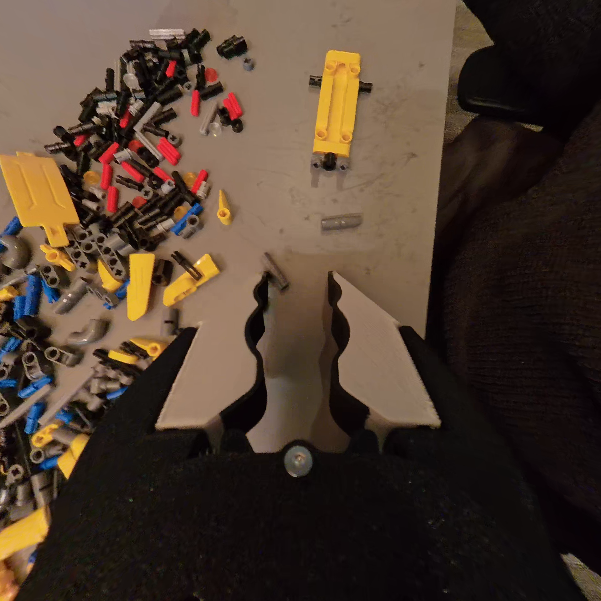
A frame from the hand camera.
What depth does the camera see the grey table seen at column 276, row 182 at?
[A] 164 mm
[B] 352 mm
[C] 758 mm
A

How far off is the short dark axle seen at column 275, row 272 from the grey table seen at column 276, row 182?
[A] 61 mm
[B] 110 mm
A

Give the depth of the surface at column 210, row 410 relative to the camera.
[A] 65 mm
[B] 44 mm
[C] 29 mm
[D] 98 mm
A

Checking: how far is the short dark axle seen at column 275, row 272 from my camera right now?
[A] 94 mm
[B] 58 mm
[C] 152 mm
C

